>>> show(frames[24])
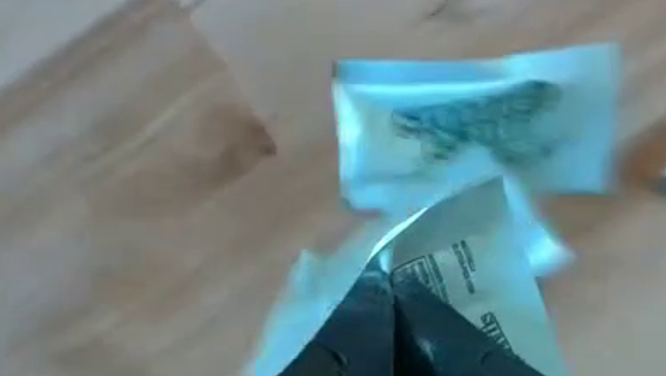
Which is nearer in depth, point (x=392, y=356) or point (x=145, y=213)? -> point (x=392, y=356)
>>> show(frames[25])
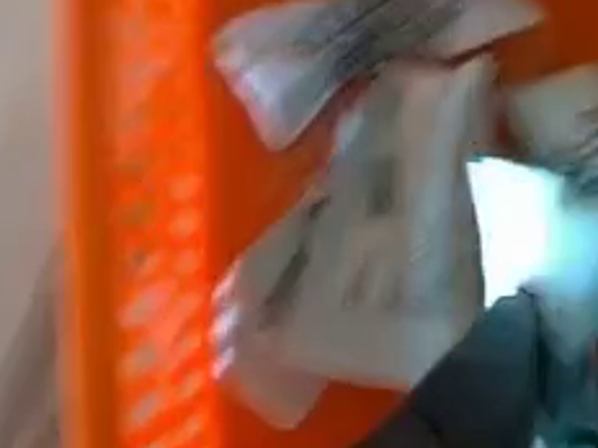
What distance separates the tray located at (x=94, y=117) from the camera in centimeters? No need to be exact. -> 12
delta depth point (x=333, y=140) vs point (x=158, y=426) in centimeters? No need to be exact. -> 4
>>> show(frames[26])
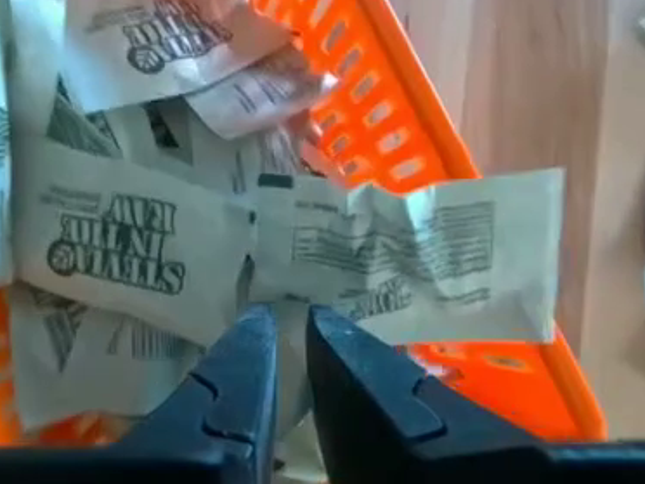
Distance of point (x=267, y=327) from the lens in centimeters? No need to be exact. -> 10
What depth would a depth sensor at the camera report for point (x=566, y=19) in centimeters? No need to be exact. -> 19
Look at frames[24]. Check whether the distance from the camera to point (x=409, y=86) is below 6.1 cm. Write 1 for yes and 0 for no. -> 0
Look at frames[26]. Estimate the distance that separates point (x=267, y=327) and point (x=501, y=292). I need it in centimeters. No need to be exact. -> 5
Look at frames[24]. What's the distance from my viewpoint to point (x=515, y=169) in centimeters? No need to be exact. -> 13
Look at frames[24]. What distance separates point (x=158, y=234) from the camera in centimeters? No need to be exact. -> 13
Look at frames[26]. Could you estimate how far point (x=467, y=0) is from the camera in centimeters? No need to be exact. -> 18
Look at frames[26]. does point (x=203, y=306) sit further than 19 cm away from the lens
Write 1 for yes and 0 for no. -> 0
